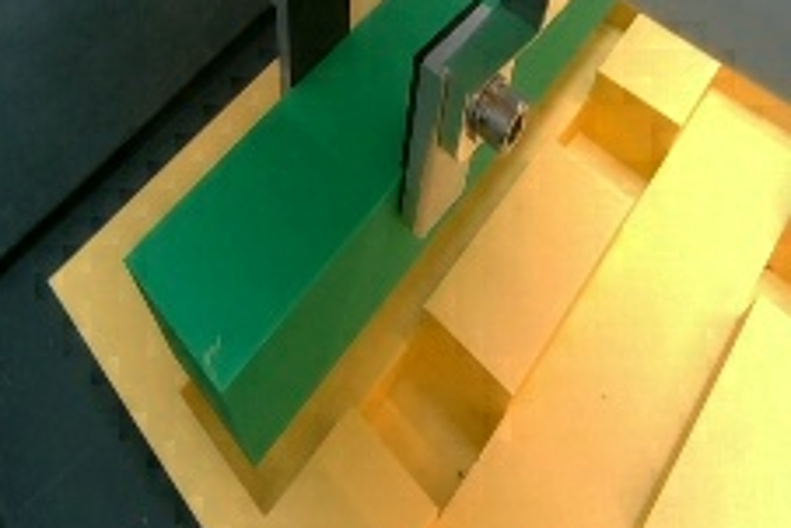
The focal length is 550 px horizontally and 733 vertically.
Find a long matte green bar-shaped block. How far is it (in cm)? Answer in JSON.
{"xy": [267, 270], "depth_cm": 12.2}
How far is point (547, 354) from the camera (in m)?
0.170
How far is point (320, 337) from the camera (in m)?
0.135
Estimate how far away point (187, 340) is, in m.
0.115
